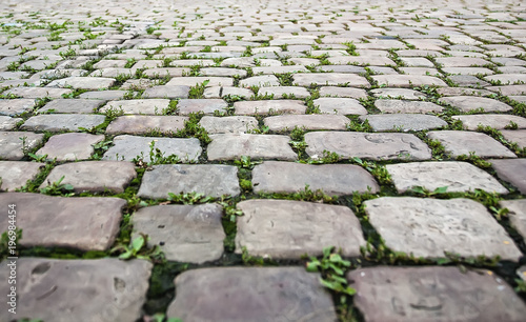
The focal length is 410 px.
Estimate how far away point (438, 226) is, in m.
0.457
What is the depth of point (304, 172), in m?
0.561
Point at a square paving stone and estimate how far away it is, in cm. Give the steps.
Position in the image: (440, 228)
Edges: (366, 212), (520, 252)
Apparent span = √((520 − 366)² + (252 − 212)²) = 159 px
Real span ≈ 17.5 cm
Distance = focal length × real span / apparent span = 410 × 17.5 / 159 = 45.1 cm
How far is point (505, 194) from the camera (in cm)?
51.1
